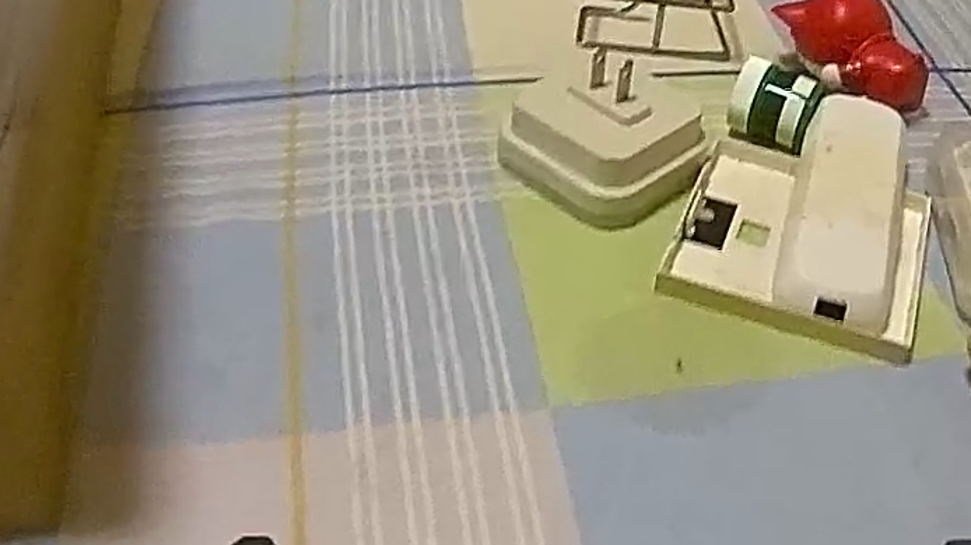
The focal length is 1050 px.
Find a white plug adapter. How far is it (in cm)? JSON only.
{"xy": [602, 136], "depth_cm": 37.4}
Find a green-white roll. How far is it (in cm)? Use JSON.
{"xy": [771, 99], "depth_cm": 40.8}
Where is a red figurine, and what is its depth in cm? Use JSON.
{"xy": [852, 48], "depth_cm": 43.9}
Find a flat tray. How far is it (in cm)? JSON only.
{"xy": [752, 274], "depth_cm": 36.3}
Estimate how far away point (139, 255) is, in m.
0.340
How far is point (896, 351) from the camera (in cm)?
34.1
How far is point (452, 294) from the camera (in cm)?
34.6
